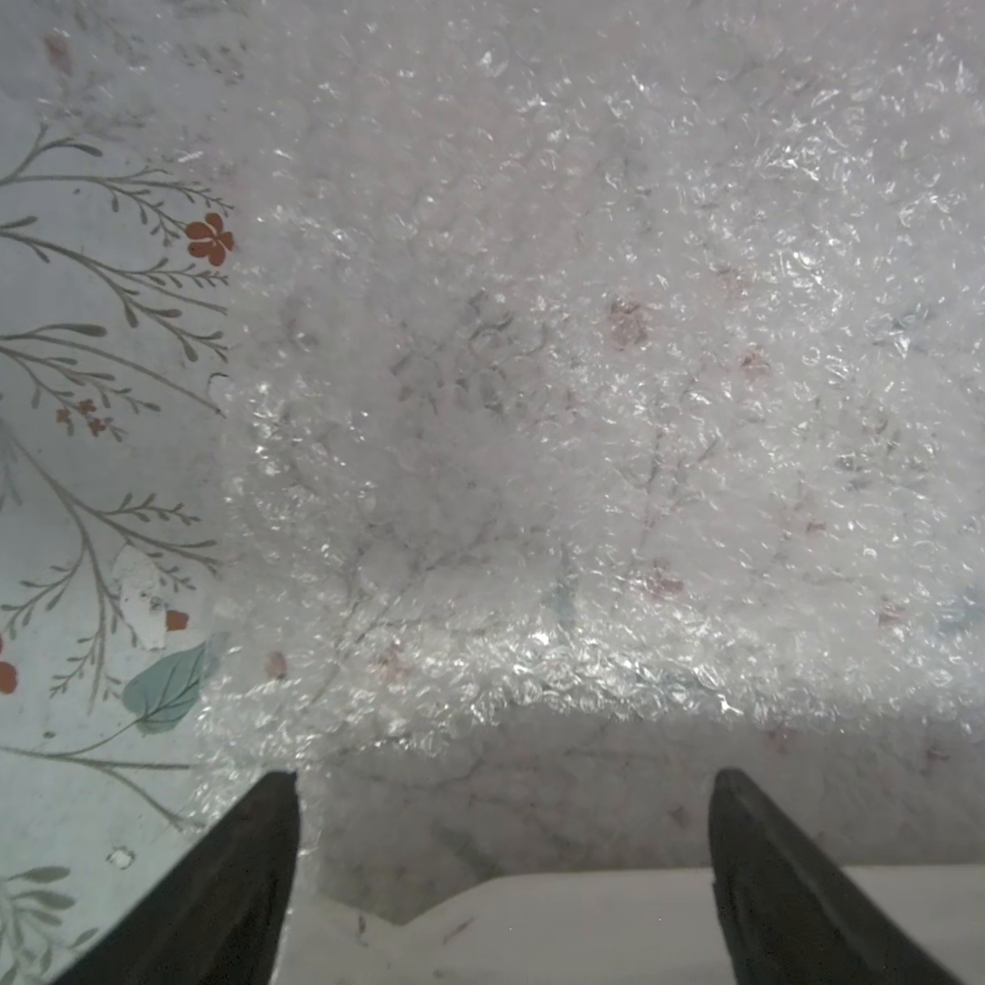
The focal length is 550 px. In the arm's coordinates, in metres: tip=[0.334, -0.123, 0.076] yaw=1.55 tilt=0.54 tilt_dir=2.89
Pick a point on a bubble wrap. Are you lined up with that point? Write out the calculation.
Bubble wrap: pixel (619, 342)
Where the gripper would land: (492, 685)
Gap right in the image ≈ 0.040 m
Gap up in the image ≈ 0.098 m
Image right, in the arm's axes = (cos(yaw), sin(yaw)) = (cos(1.55), sin(1.55)) = (0.021, 1.000)
Image up, in the arm's axes = (-sin(yaw), cos(yaw)) = (-1.000, 0.021)
Move = gap right × image right + gap up × image up = 0.040 × (0.021, 1.000) + 0.098 × (-1.000, 0.021) = (-0.097, 0.042) m
Goal = tip + move = (0.334, -0.123) + (-0.097, 0.042) = (0.237, -0.081) m
Distance to move = √((-0.097)² + 0.042²) = 0.106 m
Lined up (within 0.02 m)? 0.106 ≥ 0.02, so no
